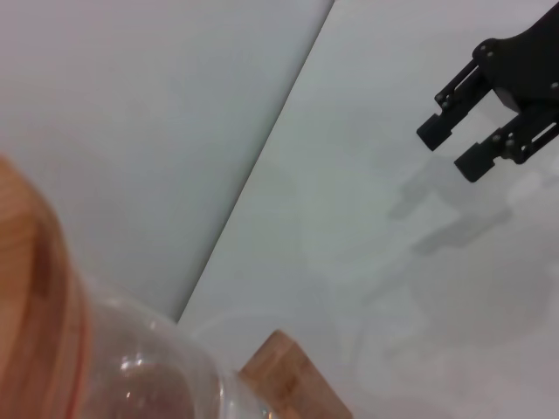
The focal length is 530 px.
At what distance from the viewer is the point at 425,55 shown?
0.571 m

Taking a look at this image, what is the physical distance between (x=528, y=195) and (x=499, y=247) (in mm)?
53

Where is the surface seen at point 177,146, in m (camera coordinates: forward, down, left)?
(0.497, -0.061, 0.089)

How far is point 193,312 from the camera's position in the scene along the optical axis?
0.492 metres

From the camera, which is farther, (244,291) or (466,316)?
(244,291)

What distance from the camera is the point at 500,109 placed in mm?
493

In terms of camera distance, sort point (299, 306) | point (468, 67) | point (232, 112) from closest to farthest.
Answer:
point (468, 67)
point (299, 306)
point (232, 112)

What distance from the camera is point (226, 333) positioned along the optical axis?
0.464m

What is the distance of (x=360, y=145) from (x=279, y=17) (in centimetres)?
18.9

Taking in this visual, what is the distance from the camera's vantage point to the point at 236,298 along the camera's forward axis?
0.481 m

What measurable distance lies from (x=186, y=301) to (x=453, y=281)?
0.249m

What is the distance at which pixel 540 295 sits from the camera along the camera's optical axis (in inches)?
15.14

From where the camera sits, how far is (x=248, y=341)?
17.71 inches

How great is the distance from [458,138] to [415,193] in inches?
2.73

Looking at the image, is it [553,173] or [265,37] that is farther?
[265,37]

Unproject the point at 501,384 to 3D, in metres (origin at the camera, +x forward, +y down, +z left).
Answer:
(0.360, 0.116, -0.153)

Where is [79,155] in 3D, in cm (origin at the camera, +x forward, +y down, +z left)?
(41.0, -4.3, 14.8)

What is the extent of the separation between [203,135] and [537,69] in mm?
303

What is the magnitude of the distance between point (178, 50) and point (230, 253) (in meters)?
0.195

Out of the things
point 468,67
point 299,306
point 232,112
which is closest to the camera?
point 468,67

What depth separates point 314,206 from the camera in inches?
20.04

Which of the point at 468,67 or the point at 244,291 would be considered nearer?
the point at 468,67

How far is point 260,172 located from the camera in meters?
0.564
